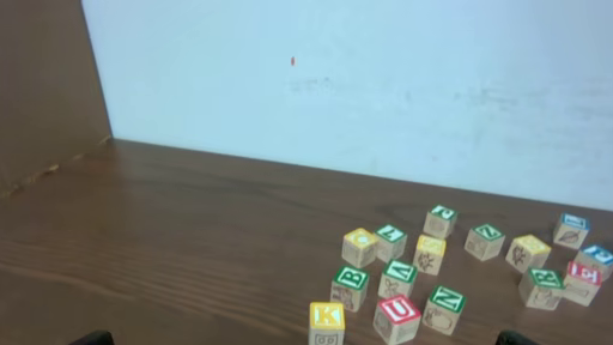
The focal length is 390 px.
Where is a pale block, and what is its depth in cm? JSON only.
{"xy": [485, 238], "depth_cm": 45.1}
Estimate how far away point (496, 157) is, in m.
0.577
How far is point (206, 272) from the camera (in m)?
0.429
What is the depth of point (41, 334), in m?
0.350
